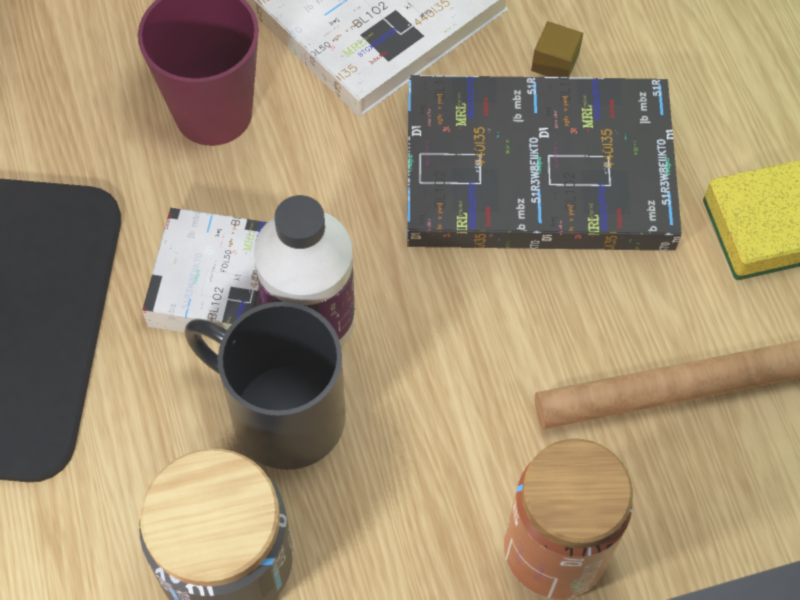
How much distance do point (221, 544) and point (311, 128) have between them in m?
0.357

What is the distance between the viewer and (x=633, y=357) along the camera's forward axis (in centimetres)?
96.0

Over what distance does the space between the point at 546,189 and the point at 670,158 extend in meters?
0.093

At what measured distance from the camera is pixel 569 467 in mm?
798

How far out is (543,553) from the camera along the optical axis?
2.653ft

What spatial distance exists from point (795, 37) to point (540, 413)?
379 mm

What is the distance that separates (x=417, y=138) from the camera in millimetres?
1008

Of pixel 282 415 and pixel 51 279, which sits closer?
pixel 282 415

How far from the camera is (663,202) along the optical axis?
0.986 meters

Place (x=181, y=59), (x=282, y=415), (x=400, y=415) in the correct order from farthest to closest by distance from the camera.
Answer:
(x=181, y=59)
(x=400, y=415)
(x=282, y=415)

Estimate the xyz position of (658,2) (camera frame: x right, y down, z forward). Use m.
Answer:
(0.200, -0.230, 1.094)

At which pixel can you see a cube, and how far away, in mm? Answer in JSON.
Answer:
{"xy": [556, 51], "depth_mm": 1037}

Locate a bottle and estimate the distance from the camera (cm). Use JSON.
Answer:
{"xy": [307, 262], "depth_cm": 85.7}

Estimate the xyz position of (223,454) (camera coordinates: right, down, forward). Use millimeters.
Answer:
(-103, 90, 826)

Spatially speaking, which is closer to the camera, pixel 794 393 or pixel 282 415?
pixel 282 415

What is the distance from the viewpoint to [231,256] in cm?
96.0

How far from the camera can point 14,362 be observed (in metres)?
0.942

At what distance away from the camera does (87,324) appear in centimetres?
95.5

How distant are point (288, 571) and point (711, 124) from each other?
454mm
